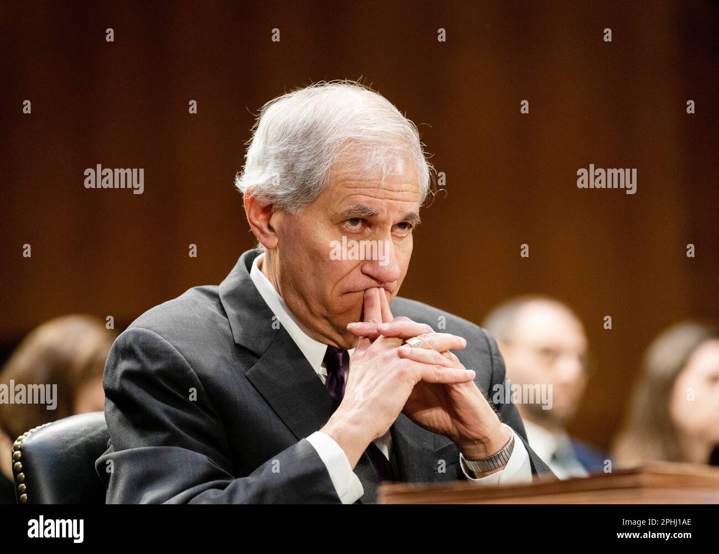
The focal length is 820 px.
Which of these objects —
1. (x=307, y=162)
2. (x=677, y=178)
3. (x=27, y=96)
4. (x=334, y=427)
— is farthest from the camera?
(x=677, y=178)

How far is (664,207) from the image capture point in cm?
455

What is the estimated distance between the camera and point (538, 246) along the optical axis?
14.6 ft

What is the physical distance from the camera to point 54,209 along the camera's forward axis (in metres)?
3.89

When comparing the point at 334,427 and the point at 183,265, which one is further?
the point at 183,265

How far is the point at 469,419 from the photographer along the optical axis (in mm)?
1943

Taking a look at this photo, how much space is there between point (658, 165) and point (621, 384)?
122 centimetres

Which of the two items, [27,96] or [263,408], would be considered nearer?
[263,408]

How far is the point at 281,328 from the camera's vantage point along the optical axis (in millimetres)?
2113

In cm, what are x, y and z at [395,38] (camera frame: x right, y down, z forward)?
(18, -118, 409)

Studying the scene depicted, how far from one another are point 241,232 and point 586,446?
2010 mm

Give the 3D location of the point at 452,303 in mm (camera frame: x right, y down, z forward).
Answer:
(510, 147, 4504)

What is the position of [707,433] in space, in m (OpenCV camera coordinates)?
(1.47, 0.66, 3.48)

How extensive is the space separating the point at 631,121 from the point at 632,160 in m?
0.20

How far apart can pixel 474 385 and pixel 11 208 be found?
2656mm

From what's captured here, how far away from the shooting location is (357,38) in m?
4.07

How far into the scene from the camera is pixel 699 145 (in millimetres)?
4578

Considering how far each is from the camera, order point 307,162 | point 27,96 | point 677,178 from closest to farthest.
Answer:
point 307,162
point 27,96
point 677,178

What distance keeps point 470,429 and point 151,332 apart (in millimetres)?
786

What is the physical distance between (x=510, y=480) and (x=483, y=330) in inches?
23.9

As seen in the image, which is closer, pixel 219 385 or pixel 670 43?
pixel 219 385

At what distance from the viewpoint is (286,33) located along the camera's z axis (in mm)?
4023

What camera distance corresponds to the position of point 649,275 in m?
4.49
